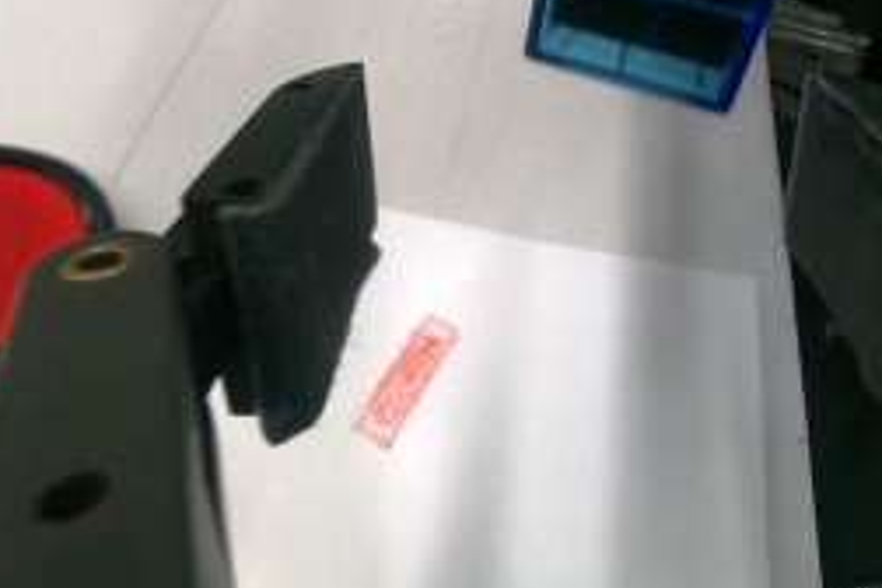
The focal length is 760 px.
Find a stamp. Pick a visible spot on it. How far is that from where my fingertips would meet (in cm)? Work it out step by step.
Where the fingertips would meet: pixel (565, 163), depth ≈ 10.8 cm
Stamp: pixel (390, 404), depth ≈ 18.7 cm
Forward = object depth − fingertip depth = 18.7 − 10.8 = 7.9 cm
Right of the fingertips ≈ -4.0 cm
Down from the fingertips ≈ 5.6 cm
Total distance = √(forward² + right² + down²) = √(7.9² + (-4.0)² + 5.6²) = 10.5 cm
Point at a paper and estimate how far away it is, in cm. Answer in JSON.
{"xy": [561, 491], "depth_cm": 18.1}
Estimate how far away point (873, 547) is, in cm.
19.6
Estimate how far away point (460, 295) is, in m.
0.21
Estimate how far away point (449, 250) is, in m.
0.22
